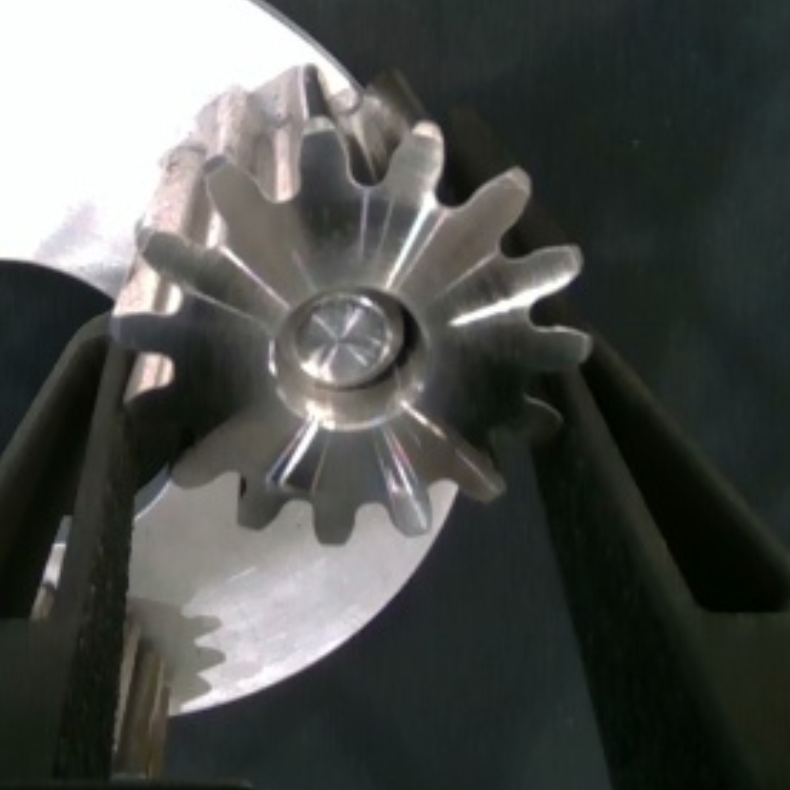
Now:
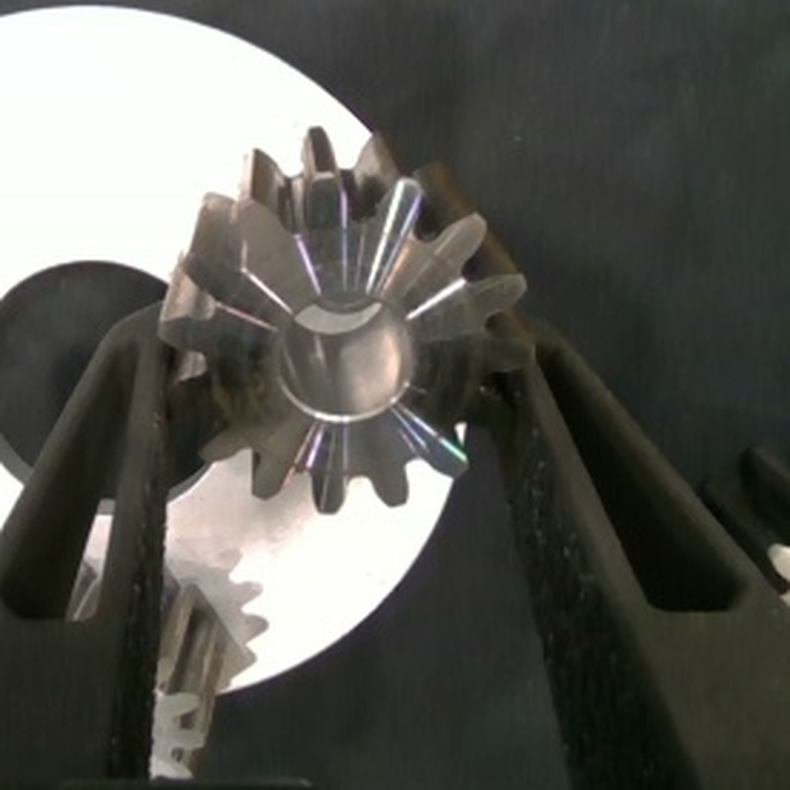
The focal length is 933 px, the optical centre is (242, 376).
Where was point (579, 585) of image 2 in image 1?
on the gripper
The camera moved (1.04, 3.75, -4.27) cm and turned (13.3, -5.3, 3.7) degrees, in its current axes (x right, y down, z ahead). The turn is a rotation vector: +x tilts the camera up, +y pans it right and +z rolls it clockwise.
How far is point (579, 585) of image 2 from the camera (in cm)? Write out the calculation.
Same point in image 1: it moves with the camera, so can't triangulate
Depth: about 8.7 cm
